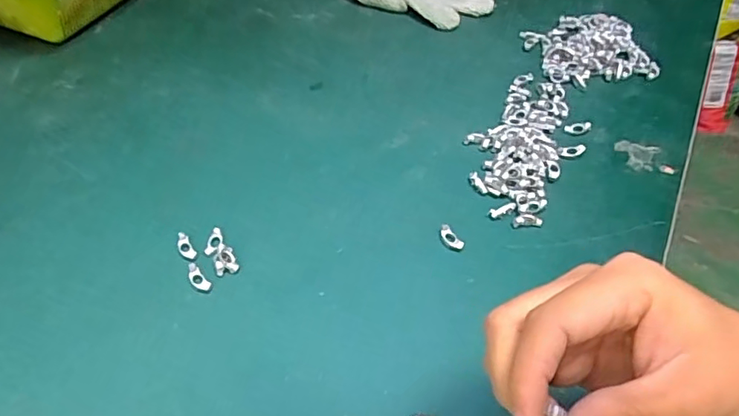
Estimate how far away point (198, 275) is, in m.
0.351
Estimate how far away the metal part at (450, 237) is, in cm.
37.3
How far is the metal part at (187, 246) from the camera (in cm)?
36.9
